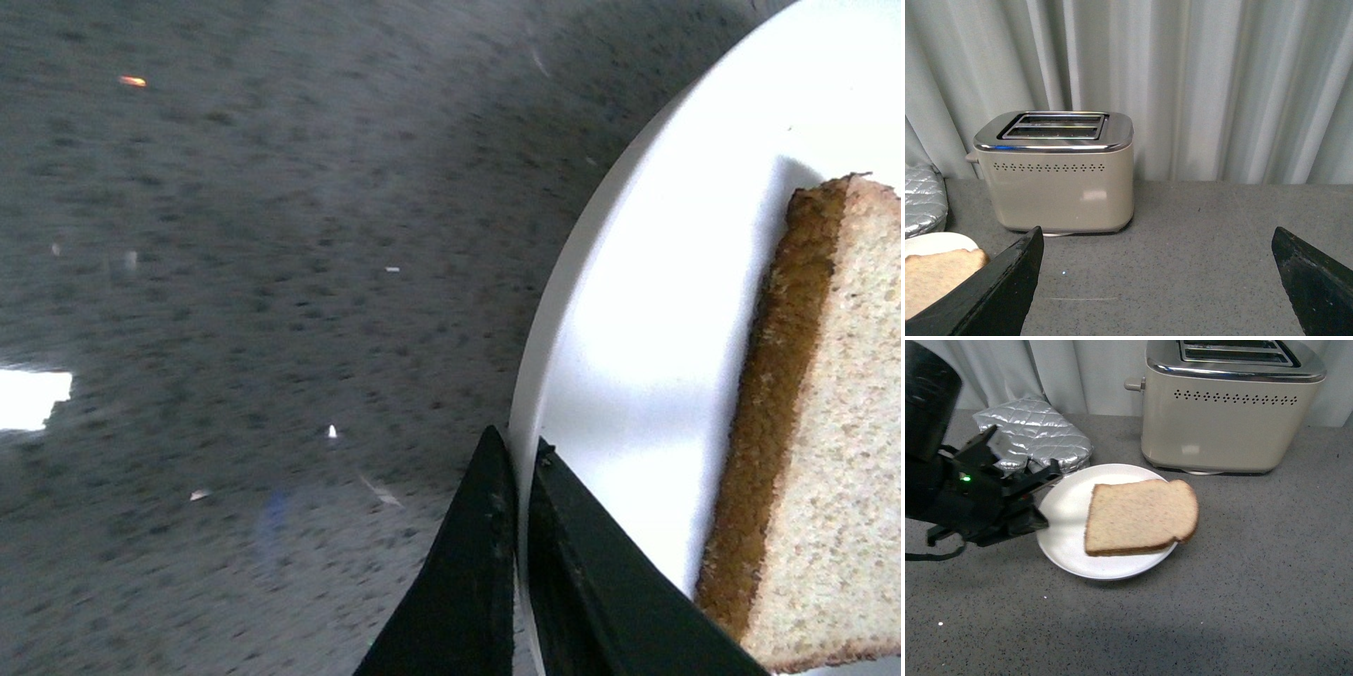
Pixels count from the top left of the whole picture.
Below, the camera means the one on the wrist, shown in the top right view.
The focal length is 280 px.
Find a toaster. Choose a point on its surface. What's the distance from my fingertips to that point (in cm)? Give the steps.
Where the fingertips would meet: at (1151, 233), depth ≈ 10.0 cm
Toaster: at (1056, 170), depth ≈ 42.2 cm
Forward = object depth − fingertip depth = 42.2 − 10.0 = 32.2 cm
Right of the fingertips ≈ -11.9 cm
Down from the fingertips ≈ -2.3 cm
Total distance = √(forward² + right² + down²) = √(32.2² + (-11.9)² + (-2.3)²) = 34.4 cm
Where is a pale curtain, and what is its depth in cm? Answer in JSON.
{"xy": [1219, 84], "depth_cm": 54.3}
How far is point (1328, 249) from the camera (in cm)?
47.1
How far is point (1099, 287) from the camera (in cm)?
41.0
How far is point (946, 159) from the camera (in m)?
0.636
